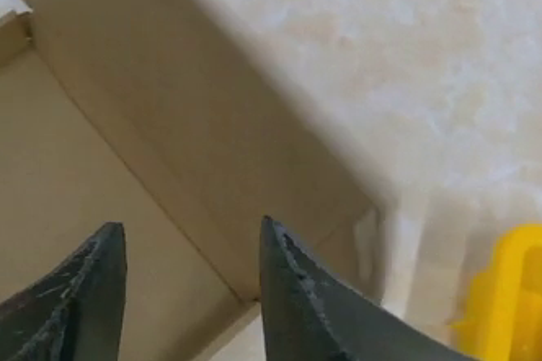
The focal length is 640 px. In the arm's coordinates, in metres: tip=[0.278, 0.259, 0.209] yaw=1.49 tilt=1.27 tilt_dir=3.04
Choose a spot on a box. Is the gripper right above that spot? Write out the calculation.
Box: pixel (108, 105)
Where the gripper would land: (166, 332)
Offset right in the image: about -0.035 m
Offset up in the image: about 0.113 m
Image right, in the arm's axes = (cos(yaw), sin(yaw)) = (cos(1.49), sin(1.49)) = (0.081, 0.997)
Image up, in the arm's axes = (-sin(yaw), cos(yaw)) = (-0.997, 0.081)
Move = offset right * image right + offset up * image up = -0.035 * (0.081, 0.997) + 0.113 * (-0.997, 0.081) = (-0.115, -0.026) m
Target = tip + move = (0.278, 0.259) + (-0.115, -0.026) = (0.163, 0.233) m
Length of the move = sqrt((-0.115)^2 + (-0.026)^2) = 0.118 m
Lined up (within 0.02 m)? 0.118 >= 0.02, so no
